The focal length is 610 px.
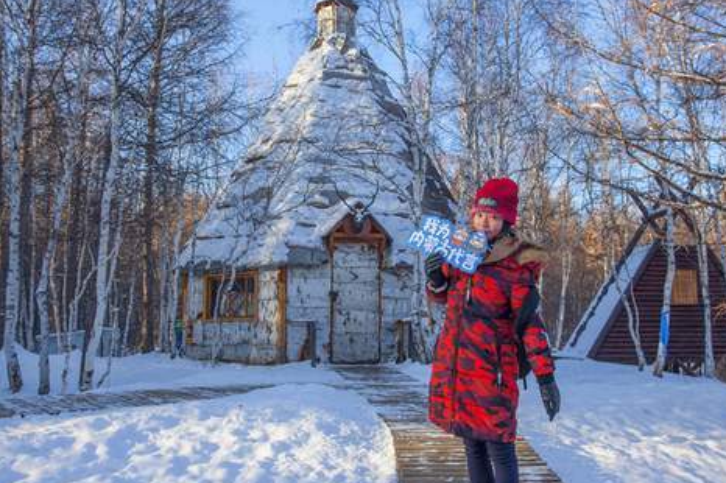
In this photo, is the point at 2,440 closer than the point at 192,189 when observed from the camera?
Yes

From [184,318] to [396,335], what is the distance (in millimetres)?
5315

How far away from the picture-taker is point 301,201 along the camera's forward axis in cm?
1356

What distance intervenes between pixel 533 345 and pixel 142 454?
3521 mm

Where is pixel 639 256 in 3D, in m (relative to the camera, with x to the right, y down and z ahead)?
(8.16, 0.44, 17.85)

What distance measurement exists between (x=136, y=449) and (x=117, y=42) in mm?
6209

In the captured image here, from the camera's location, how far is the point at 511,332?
10.2 ft

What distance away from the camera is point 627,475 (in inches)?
192

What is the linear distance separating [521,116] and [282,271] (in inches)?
227

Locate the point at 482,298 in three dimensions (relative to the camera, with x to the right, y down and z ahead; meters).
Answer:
(0.62, 0.29, 3.13)

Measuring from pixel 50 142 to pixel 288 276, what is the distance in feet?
18.7

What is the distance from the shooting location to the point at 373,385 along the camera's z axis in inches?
352

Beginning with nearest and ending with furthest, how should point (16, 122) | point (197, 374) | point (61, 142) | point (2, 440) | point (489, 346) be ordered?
point (489, 346), point (2, 440), point (16, 122), point (197, 374), point (61, 142)

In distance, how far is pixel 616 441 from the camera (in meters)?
6.01

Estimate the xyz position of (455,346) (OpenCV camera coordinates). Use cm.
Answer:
(48, 55, 315)

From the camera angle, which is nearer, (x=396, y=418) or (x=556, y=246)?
(x=396, y=418)

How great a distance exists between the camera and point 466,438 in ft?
10.1

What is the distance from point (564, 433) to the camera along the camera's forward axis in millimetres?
6307

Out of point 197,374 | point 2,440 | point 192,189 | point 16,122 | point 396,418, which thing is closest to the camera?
point 2,440

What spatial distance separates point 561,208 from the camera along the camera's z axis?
2308 centimetres

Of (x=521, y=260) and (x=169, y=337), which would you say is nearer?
(x=521, y=260)

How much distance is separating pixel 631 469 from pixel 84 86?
28.7 ft

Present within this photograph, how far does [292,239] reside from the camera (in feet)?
41.7
